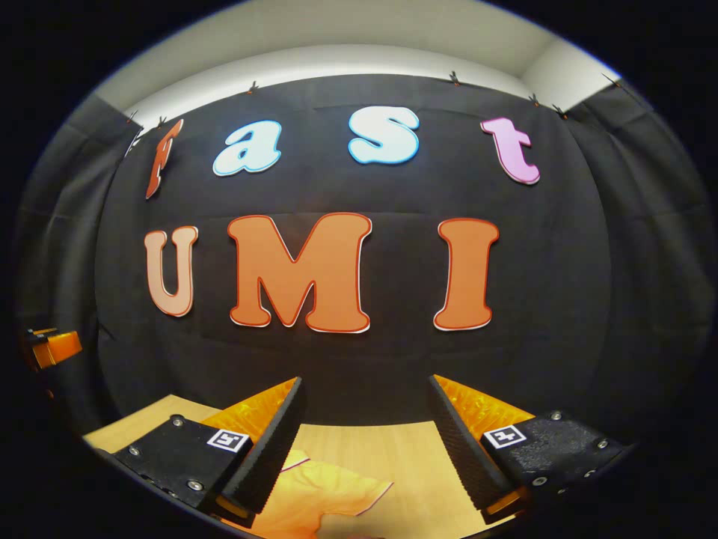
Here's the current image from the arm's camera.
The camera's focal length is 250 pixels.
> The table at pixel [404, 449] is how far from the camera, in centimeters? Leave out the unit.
42.5
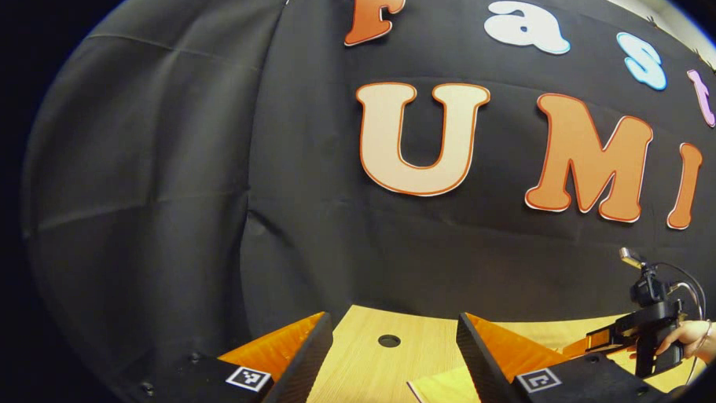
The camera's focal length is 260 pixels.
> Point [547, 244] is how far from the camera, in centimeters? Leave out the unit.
50.6
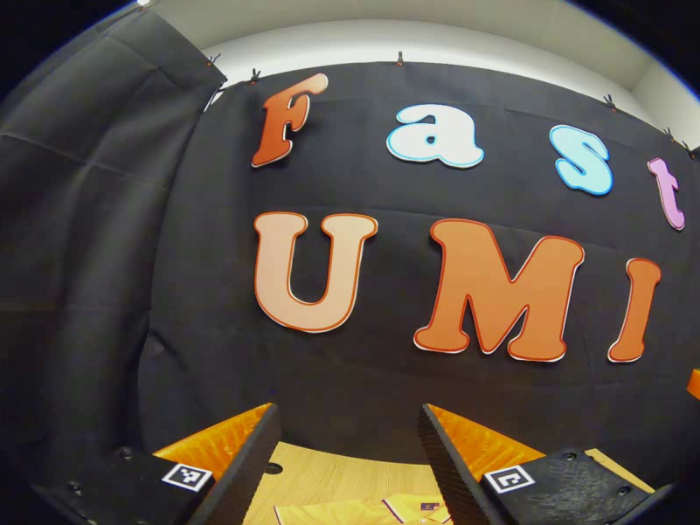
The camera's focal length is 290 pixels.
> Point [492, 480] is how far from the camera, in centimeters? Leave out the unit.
5.5
